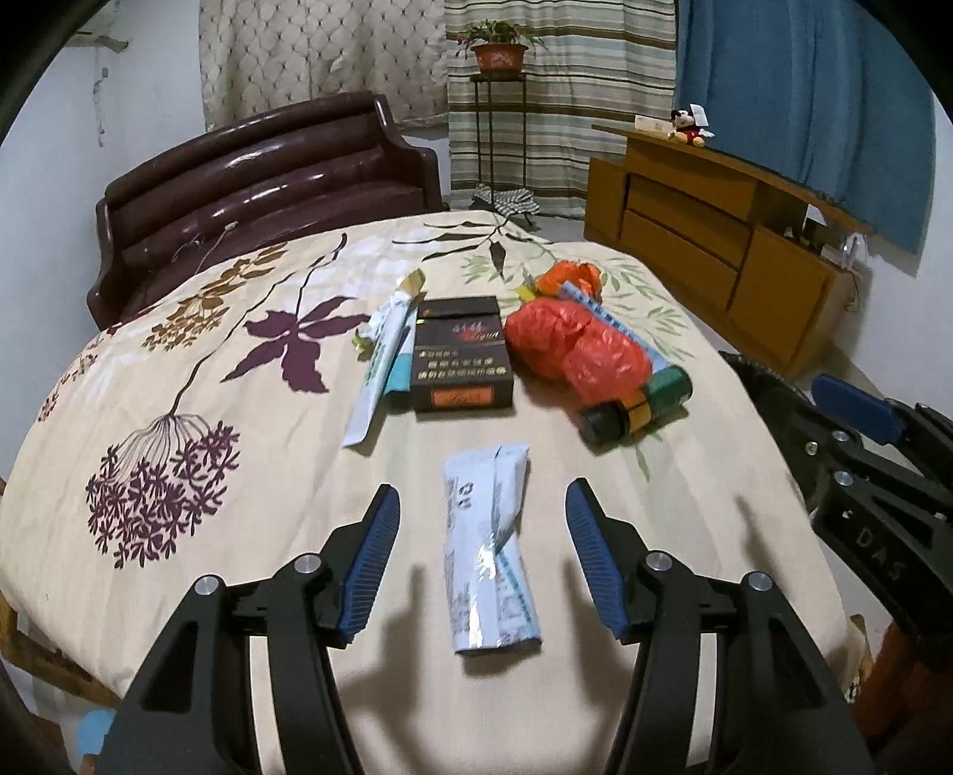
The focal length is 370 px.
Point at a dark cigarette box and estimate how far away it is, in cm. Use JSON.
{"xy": [461, 363], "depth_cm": 19.8}
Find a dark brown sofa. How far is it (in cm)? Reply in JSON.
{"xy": [261, 191], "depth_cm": 149.0}
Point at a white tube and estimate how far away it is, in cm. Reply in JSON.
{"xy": [384, 363], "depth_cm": 20.2}
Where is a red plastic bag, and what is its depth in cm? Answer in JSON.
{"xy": [571, 349], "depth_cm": 18.3}
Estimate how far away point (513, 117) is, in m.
1.627
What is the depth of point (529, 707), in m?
0.096
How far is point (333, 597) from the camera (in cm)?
6.6
